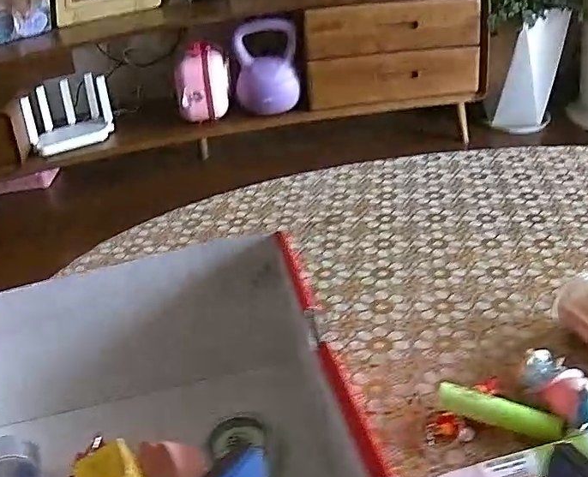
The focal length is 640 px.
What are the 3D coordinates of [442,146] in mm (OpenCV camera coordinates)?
(445, -283, 1906)

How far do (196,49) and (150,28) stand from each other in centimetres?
14.9

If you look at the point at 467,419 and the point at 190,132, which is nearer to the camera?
the point at 467,419

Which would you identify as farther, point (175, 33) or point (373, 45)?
point (175, 33)

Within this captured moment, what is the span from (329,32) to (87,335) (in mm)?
1440

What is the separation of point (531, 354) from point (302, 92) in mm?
1507

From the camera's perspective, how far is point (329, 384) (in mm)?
301

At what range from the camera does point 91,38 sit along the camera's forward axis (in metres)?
1.665

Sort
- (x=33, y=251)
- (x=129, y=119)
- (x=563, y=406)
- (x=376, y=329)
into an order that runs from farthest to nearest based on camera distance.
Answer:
1. (x=129, y=119)
2. (x=33, y=251)
3. (x=376, y=329)
4. (x=563, y=406)

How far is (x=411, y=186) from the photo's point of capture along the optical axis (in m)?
0.679

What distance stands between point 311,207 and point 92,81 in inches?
55.48

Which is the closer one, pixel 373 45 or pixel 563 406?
pixel 563 406

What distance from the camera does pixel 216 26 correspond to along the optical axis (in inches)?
69.70

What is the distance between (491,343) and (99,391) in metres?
0.291

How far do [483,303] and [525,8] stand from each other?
1.469 meters

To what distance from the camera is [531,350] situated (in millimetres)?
406

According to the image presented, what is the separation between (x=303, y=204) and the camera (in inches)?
26.23

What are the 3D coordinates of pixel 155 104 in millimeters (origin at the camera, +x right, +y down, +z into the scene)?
(-450, -430, 1999)

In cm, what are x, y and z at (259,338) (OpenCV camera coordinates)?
(-2.5, 6.9, 44.6)

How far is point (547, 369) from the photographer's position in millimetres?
393

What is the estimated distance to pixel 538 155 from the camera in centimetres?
72.3

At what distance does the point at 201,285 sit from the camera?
16.48 inches

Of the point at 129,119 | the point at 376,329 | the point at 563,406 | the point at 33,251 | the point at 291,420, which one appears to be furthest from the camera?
the point at 129,119
